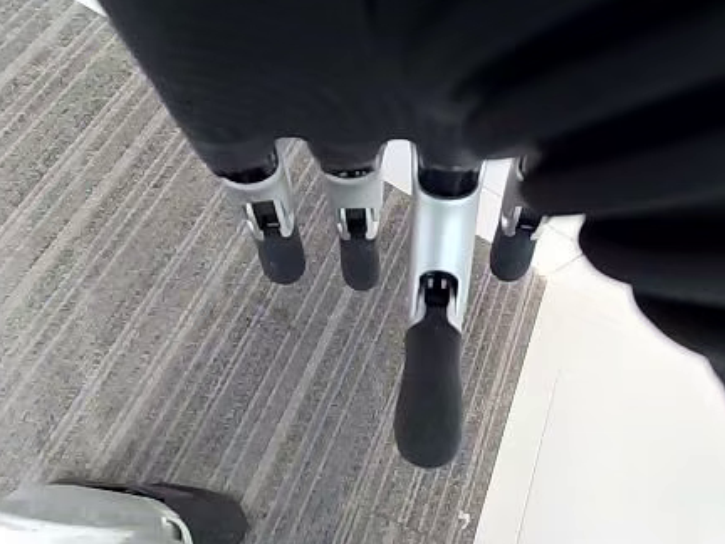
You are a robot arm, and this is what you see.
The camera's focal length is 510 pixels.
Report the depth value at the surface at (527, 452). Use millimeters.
577 millimeters

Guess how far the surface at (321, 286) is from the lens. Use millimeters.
662 millimeters

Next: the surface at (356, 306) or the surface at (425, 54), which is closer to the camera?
the surface at (425, 54)

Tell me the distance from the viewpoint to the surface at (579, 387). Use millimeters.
540 millimeters

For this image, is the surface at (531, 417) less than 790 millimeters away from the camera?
yes

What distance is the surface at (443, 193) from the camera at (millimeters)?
115 millimeters

